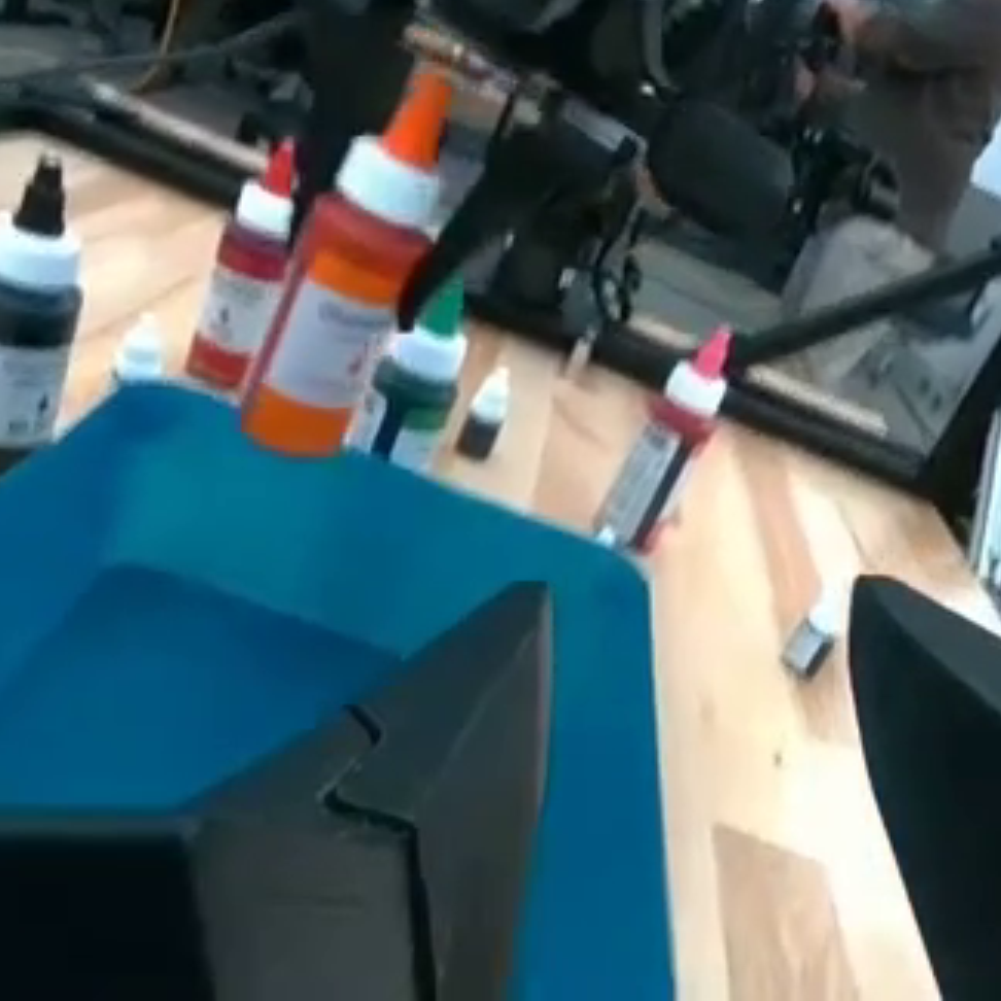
The orange-topped bottle near [359, 245] less wide than 0.07 metres?
Yes.

What's the depth to the red bottle near [684, 412]? Measure in meters.
Roughly 0.491 metres.

Range to the orange-topped bottle near [359, 245]? Measure in meters.
Roughly 0.276 metres.

how long is the orange-topped bottle near [359, 245] actually, not in the image
Measure in meters.
Roughly 0.118 metres.

